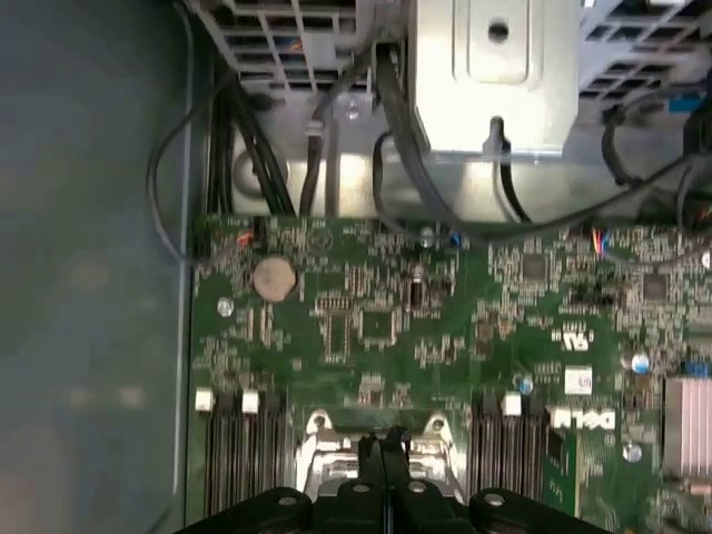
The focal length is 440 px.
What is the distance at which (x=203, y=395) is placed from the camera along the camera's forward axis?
192mm

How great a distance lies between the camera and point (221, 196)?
0.225 m

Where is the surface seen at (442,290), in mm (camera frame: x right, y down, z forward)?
(42, 8, 210)

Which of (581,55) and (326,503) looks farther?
(581,55)

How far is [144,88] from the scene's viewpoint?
0.541 feet

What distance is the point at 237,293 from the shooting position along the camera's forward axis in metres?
0.211

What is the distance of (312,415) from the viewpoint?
0.210 m

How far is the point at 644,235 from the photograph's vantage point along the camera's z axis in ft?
0.690

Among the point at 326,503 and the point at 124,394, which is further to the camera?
the point at 124,394

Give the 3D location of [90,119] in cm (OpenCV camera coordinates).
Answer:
(-8.1, -4.7, 13.4)

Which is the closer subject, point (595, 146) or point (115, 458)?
point (115, 458)

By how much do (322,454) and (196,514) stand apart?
0.070 meters

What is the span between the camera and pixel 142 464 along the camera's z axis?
172 millimetres

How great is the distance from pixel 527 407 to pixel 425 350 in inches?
2.01

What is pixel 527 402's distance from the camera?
194 mm

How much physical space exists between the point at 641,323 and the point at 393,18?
177 millimetres

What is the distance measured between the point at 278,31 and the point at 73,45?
0.071 m
